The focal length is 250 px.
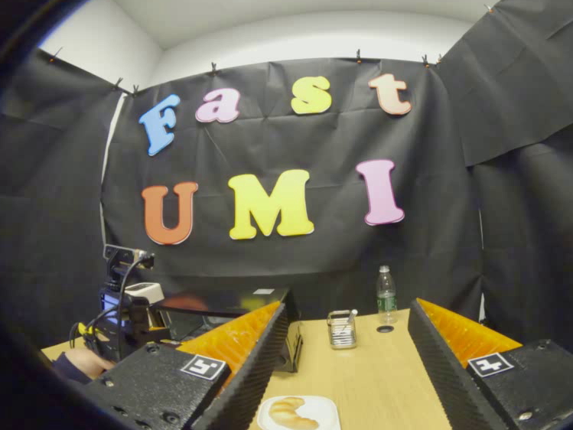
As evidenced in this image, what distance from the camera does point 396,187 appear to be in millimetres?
917

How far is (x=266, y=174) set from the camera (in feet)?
3.38

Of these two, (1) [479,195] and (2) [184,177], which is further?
(2) [184,177]

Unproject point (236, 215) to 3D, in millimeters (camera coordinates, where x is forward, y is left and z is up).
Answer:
(1008, 211, -3)

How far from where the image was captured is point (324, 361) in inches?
19.36

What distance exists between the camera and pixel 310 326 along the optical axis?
28.38 inches

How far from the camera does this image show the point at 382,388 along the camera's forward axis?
0.33m

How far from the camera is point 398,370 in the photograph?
14.98 inches

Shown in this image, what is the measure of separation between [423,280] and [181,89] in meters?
1.65

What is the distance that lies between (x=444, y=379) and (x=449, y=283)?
95.3 centimetres

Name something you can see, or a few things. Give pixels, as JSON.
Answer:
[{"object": "croissant", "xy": [289, 415]}]

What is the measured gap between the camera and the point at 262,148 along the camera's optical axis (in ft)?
3.45

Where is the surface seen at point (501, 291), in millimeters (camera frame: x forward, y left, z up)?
(600, -756, -335)

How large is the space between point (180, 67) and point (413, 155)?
1755 millimetres

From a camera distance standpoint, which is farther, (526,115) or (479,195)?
(479,195)

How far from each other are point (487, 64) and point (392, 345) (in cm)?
124.0

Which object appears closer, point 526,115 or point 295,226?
point 526,115

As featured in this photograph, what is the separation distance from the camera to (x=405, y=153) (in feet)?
3.05
